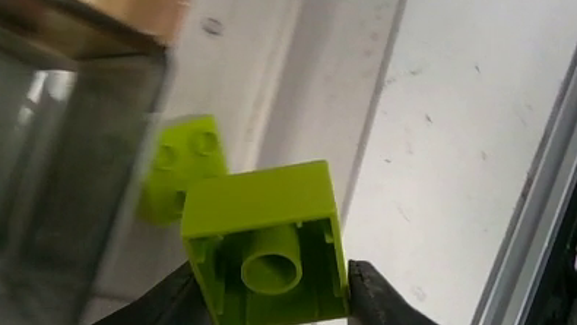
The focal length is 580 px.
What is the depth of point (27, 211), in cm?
18.5
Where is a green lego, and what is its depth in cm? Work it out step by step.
Pixel: (260, 232)
Endpoints: (190, 262), (339, 237)
Apparent size = √((339 − 190)² + (262 − 237)²) = 151 px
Physical size ≈ 3.2 cm
Depth = focal length × physical size ÷ apparent size = 580 × 3.2 ÷ 151 = 12.3 cm
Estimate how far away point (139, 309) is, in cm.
10.5
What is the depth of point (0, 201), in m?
0.181
